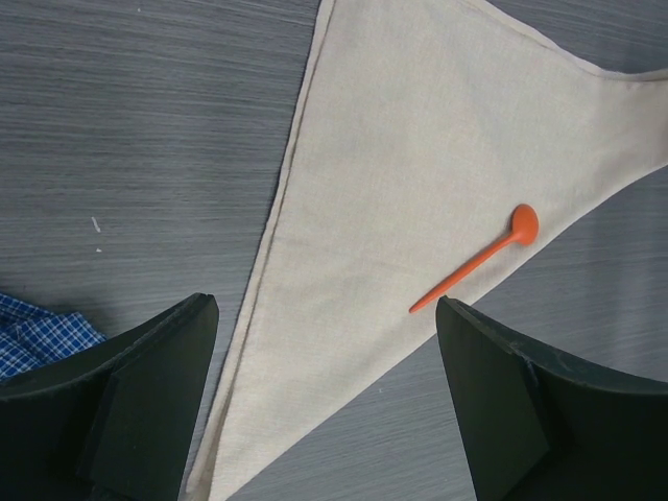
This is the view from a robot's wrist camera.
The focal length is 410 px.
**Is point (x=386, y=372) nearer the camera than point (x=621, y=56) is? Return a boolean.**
True

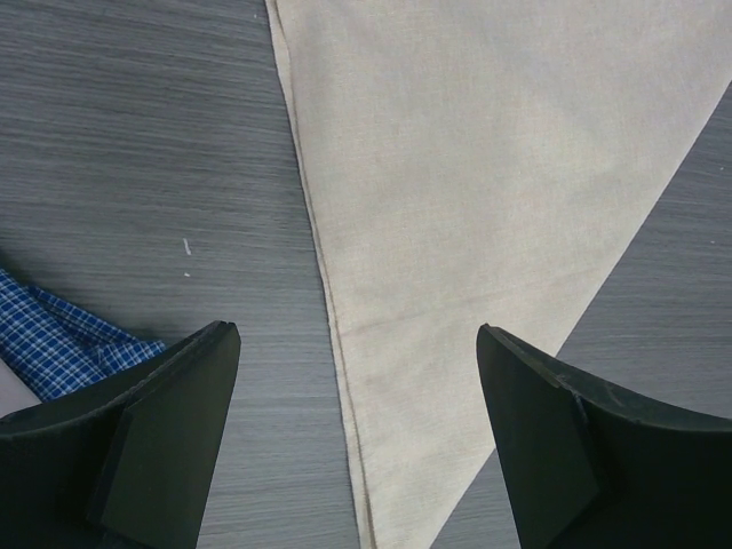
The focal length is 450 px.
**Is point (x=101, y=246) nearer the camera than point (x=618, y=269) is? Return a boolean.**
True

